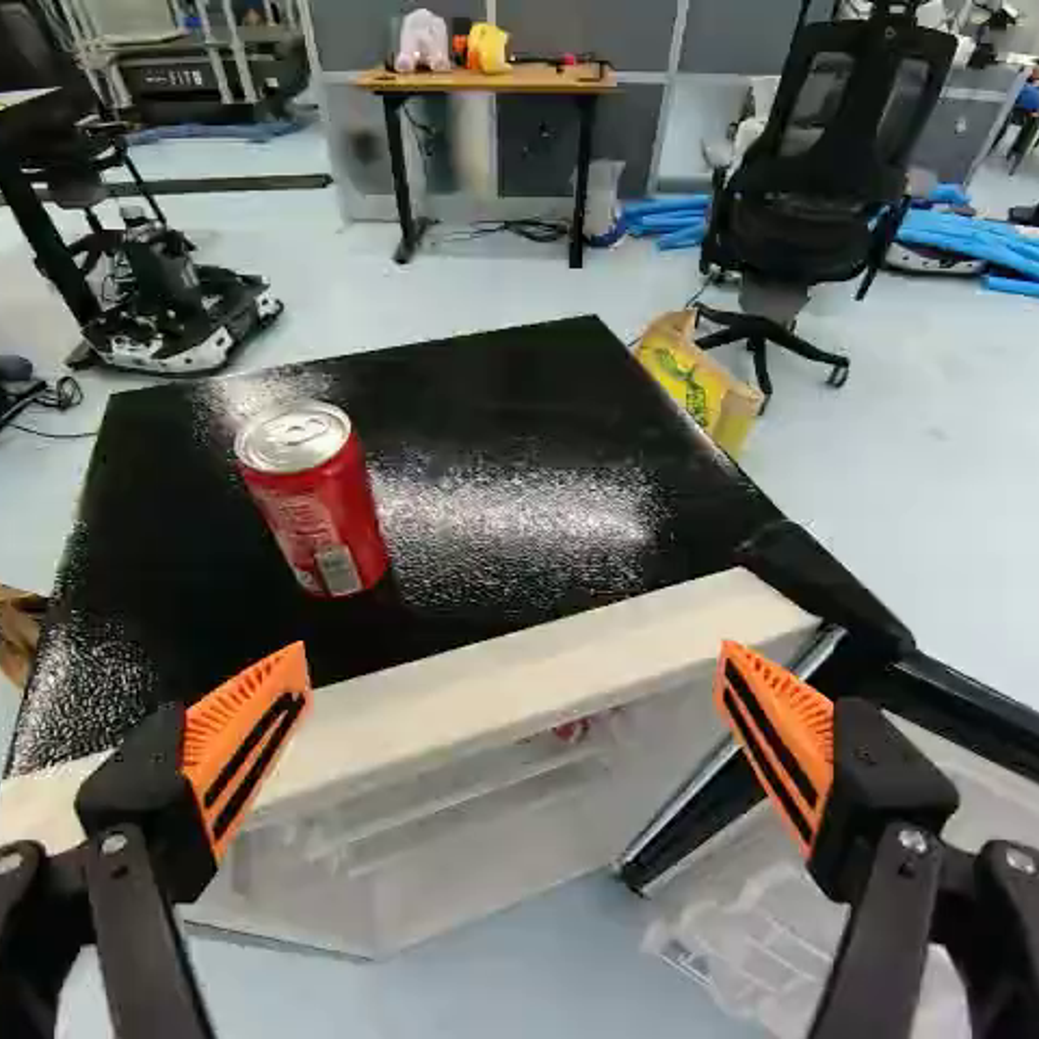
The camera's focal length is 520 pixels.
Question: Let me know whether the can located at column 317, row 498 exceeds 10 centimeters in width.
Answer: No.

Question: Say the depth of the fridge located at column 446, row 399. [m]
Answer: ~0.445 meters.

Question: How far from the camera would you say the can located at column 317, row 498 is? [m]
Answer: ~0.247 meters.

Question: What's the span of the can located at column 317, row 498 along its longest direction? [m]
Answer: ~0.108 meters.

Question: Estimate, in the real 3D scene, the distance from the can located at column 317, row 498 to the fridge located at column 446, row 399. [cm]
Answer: ~22.5 centimeters.

